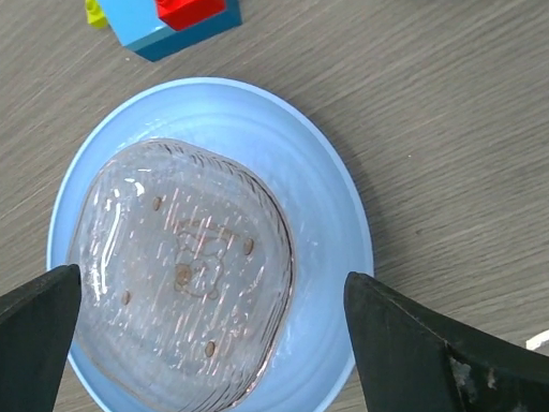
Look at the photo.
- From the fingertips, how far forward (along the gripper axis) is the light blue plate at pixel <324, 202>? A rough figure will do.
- 7 centimeters.
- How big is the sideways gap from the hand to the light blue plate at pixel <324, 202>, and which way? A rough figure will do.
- Right: 5 centimeters.
